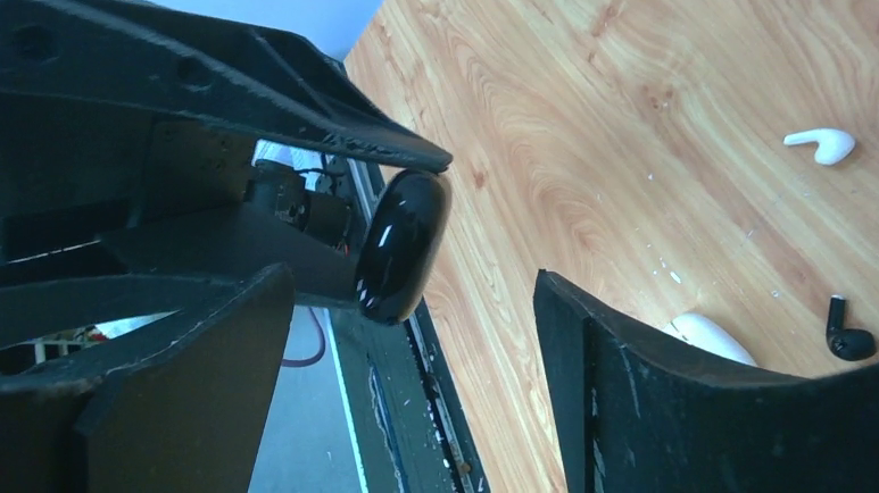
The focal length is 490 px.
What is the current distance between the fingertips and the white earbud located at <836, 143>?

243 mm.

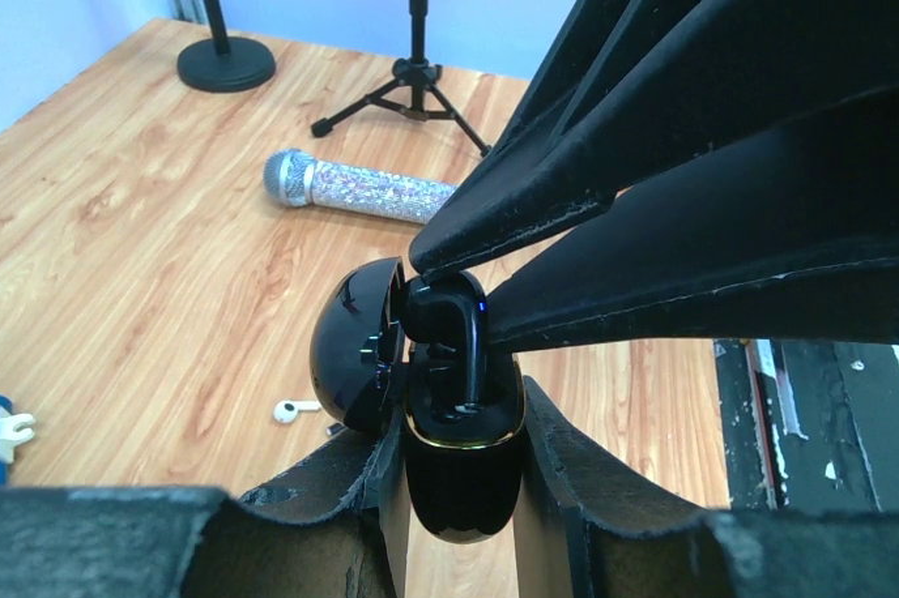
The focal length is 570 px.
What is the current distance between the fingertips and the white earbud?

274 mm.

